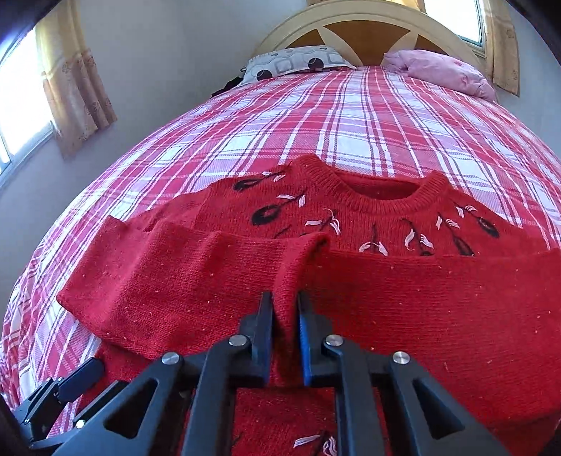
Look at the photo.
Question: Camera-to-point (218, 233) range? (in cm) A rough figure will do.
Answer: roughly 16 cm

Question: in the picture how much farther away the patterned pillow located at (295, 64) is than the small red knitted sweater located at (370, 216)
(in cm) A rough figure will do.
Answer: roughly 72 cm

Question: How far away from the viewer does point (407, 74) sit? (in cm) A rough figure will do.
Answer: roughly 70 cm

